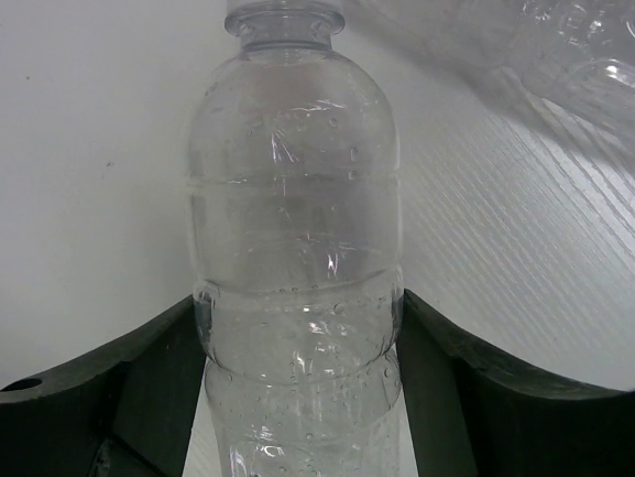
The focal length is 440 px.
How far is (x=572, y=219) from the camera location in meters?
0.166

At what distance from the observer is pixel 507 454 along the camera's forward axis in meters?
0.061

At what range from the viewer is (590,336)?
0.172 m

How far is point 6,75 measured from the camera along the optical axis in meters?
0.218

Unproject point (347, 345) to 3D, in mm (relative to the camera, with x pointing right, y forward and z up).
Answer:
(8, 121, -30)

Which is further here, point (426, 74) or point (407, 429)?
point (407, 429)

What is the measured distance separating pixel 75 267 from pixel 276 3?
185mm

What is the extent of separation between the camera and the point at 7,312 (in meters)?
0.251

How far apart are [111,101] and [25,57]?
52 mm

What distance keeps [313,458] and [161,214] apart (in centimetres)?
13.9

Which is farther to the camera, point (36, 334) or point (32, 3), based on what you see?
point (36, 334)

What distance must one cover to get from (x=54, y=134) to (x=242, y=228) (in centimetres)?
16.0

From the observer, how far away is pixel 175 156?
0.204 metres

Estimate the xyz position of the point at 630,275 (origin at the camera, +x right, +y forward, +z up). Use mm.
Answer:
(120, 165, -14)

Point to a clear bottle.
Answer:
(294, 251)

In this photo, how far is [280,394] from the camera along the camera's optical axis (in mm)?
117

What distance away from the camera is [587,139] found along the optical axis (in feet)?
0.523

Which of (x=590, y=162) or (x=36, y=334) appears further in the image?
(x=36, y=334)
